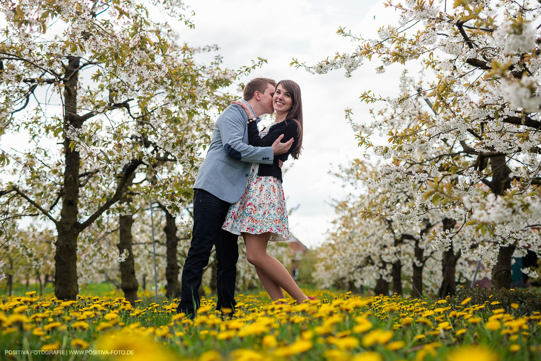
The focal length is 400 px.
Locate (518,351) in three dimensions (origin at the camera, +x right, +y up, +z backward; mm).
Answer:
(962, -663, -1550)

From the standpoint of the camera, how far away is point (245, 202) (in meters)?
3.26

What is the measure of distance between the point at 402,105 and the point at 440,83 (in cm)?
95

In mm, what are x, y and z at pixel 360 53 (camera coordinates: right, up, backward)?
(887, 1259, -3955)

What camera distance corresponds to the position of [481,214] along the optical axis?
6.12 ft

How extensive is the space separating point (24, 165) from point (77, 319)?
316 centimetres

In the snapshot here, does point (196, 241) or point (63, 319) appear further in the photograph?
point (196, 241)

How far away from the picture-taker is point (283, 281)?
3123 mm

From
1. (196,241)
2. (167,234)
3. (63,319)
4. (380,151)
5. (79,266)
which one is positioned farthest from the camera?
(79,266)

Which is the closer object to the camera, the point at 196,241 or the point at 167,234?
the point at 196,241

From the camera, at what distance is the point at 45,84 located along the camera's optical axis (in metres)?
5.84

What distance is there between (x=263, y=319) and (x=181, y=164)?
13.5ft

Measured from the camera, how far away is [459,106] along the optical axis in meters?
3.74

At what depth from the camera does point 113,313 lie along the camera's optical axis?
88.9 inches

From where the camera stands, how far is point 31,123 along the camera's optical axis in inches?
264

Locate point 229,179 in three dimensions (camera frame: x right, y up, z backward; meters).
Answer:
(-0.33, 0.00, -3.21)

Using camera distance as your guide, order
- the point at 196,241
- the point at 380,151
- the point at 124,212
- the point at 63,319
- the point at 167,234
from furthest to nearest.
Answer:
the point at 167,234 > the point at 124,212 > the point at 380,151 > the point at 196,241 > the point at 63,319

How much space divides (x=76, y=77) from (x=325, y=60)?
4.24m

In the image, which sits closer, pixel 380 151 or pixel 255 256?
pixel 255 256

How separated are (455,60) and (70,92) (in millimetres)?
5059

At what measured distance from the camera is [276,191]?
10.8 ft

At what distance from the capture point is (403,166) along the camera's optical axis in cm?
508

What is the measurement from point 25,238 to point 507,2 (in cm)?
1297
